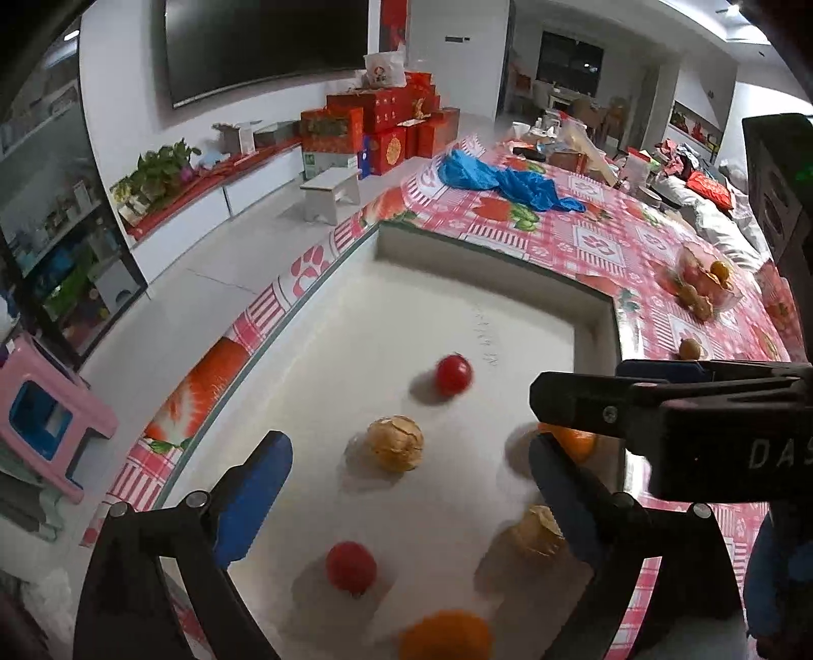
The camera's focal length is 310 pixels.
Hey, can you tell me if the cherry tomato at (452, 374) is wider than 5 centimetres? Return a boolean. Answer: false
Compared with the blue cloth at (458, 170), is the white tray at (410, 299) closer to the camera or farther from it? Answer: closer
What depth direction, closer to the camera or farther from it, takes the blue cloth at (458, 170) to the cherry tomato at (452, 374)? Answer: closer
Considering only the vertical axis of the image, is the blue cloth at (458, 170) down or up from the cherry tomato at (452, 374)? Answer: up
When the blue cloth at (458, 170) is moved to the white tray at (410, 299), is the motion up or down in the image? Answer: down
